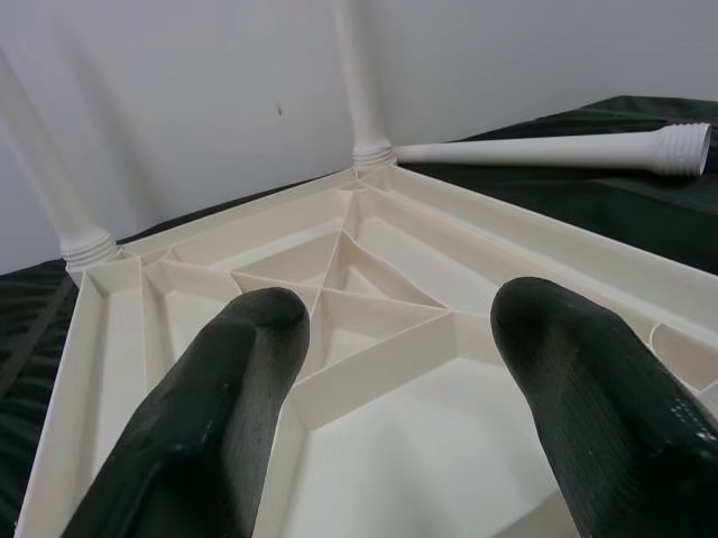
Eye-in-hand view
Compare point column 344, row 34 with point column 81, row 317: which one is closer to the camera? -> Point column 81, row 317.
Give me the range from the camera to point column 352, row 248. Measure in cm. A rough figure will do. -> Approximately 39 cm.
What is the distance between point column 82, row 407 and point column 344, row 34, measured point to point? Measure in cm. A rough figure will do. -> Approximately 42 cm.
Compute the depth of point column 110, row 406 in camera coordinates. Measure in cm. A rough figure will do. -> Approximately 28 cm.
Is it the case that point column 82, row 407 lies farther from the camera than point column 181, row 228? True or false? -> False.
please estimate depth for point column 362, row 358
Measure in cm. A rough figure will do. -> Approximately 25 cm.
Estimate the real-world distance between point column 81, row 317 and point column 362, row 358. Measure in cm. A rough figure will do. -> Approximately 24 cm.
